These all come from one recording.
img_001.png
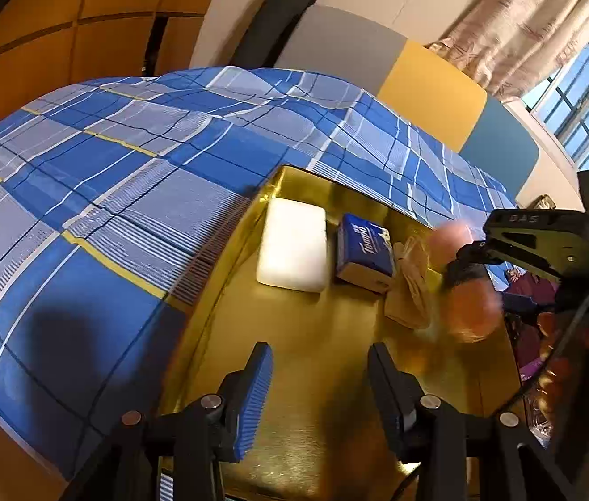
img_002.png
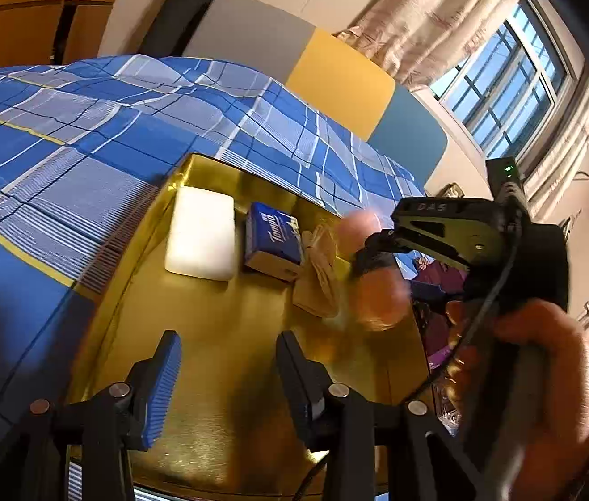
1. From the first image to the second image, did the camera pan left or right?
right
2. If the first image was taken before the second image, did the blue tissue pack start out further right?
yes
